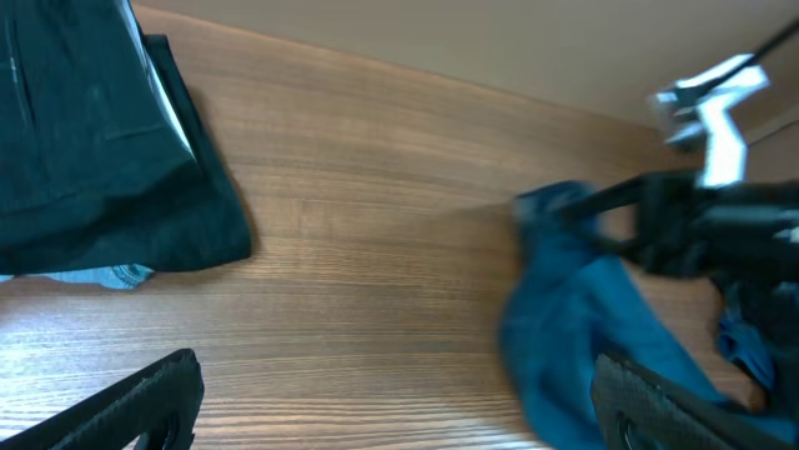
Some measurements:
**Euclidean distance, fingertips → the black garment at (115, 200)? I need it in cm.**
about 33.7 cm

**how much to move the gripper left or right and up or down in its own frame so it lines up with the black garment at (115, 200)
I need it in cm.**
left: 23.5 cm and down: 5.5 cm

